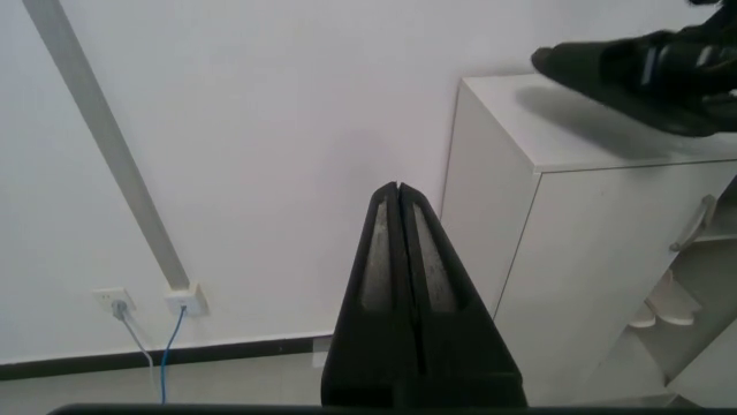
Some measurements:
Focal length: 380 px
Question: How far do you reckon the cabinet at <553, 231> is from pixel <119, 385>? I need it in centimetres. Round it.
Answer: 105

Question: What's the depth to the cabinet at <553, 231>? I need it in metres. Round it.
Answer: 0.42

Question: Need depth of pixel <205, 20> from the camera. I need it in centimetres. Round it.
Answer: 49

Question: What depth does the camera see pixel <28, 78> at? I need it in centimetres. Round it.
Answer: 51

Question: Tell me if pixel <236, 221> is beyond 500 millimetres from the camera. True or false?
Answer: True

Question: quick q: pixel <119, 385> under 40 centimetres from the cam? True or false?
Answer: False

